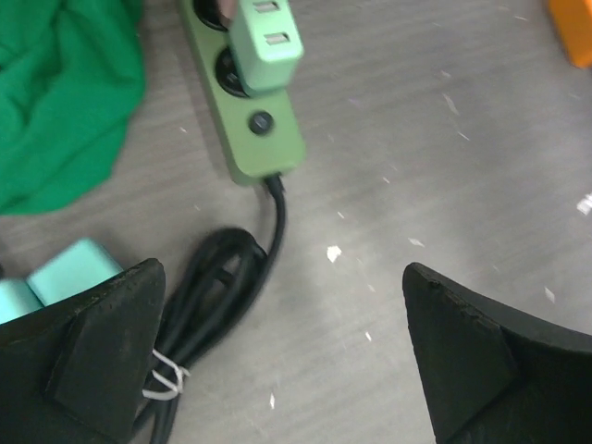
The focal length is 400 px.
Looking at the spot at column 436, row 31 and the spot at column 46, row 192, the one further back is the spot at column 436, row 31.
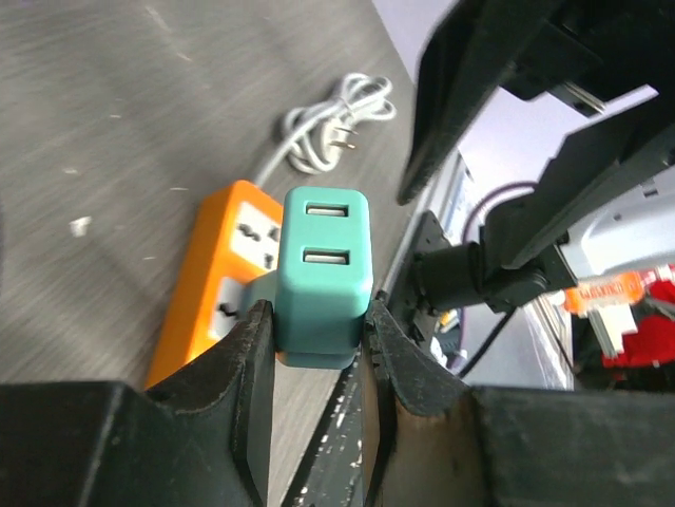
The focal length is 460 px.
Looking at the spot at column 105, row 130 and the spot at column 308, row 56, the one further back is the spot at column 308, row 56.
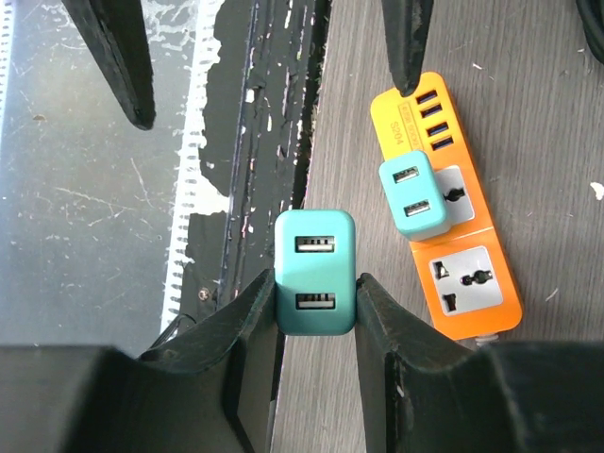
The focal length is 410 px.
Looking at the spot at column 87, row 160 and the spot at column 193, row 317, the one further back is the spot at column 87, row 160.
